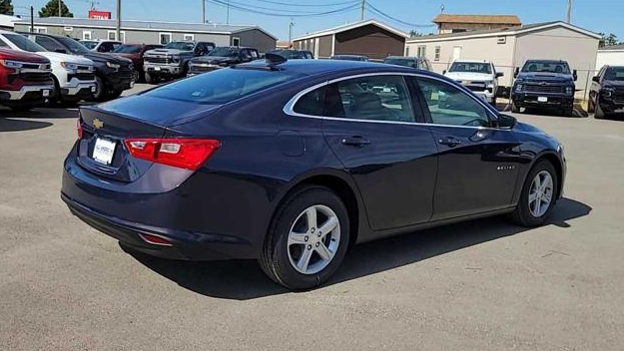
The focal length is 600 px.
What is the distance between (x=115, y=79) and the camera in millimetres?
15943

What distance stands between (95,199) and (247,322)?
4.15 ft

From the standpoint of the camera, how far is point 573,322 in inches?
155

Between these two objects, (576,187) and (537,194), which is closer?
(537,194)

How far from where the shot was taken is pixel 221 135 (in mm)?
3695

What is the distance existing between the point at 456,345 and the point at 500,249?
79.1 inches

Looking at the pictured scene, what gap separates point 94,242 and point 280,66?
2.09m

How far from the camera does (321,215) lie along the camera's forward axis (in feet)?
13.8

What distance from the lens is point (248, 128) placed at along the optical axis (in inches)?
150

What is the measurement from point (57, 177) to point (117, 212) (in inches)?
153

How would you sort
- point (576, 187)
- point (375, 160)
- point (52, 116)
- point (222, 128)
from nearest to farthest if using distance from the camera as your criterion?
point (222, 128) → point (375, 160) → point (576, 187) → point (52, 116)

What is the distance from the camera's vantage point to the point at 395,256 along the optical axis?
4.97 metres

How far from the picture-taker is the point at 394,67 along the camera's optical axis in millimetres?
4920

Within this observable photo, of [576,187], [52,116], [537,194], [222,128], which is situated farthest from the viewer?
[52,116]

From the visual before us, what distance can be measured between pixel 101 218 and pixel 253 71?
1782 mm

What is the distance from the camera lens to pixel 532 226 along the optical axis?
6076 millimetres

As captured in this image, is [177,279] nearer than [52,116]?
Yes

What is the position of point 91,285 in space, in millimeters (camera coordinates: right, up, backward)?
(-1494, -747, -4070)

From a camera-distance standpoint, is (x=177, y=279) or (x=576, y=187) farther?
(x=576, y=187)

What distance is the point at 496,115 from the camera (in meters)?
5.58

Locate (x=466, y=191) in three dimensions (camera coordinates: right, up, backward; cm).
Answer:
(134, -14, -518)

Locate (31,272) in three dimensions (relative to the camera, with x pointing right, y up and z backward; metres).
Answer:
(-1.98, -0.69, -4.24)

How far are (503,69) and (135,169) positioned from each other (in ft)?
101
